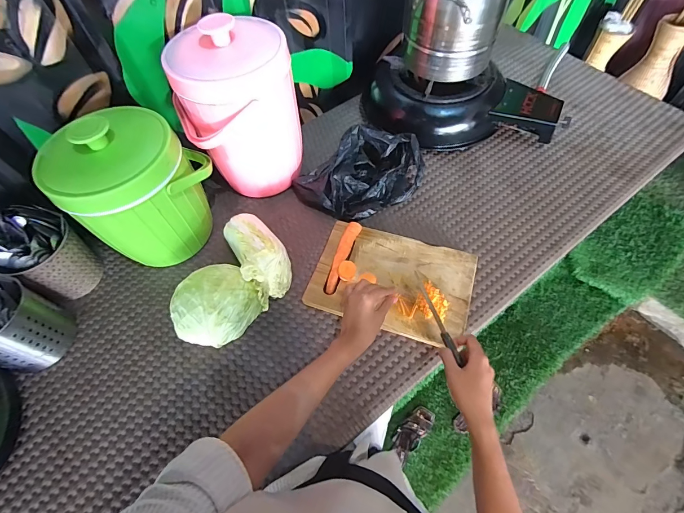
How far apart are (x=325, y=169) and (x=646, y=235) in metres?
1.596

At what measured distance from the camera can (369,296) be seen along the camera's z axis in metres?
0.549

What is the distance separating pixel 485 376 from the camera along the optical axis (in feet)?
1.528

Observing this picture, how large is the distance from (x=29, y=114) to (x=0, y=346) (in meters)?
0.411

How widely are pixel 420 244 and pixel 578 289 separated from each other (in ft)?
4.227

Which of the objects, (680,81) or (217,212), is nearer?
(217,212)

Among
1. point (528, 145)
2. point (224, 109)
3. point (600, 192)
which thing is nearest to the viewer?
point (224, 109)

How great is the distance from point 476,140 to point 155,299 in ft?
2.767

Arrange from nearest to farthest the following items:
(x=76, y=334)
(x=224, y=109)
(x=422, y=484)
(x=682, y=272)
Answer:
1. (x=224, y=109)
2. (x=76, y=334)
3. (x=422, y=484)
4. (x=682, y=272)

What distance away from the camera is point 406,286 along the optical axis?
0.649 m

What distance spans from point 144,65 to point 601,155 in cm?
104.4

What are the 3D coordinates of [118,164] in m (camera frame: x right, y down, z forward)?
(-0.364, -0.149, 0.551)

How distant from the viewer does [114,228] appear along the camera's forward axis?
1.933ft

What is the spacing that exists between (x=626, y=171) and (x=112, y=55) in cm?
111.0

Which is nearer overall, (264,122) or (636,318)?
(264,122)

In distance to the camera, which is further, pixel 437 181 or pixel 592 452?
pixel 592 452

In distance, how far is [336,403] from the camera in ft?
1.839

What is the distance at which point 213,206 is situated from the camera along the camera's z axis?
0.804 m

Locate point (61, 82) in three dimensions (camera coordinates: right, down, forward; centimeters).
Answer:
(-50.6, -31.4, 61.0)

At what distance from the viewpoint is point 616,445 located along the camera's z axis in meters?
1.253

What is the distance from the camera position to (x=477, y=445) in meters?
0.410

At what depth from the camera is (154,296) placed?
0.699 m

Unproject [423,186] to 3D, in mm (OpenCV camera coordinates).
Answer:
(194, -166, 804)
